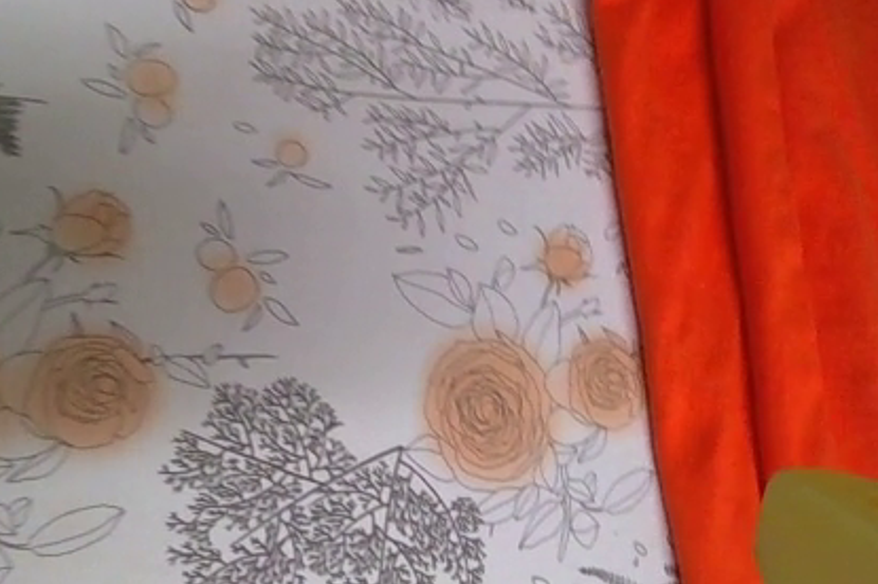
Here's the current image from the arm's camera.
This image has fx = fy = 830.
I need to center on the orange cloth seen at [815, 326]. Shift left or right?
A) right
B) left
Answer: A
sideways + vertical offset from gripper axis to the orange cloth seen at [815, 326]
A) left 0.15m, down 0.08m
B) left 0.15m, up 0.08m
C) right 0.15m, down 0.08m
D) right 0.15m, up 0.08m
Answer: C
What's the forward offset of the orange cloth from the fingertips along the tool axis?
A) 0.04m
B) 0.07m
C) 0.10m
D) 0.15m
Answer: D
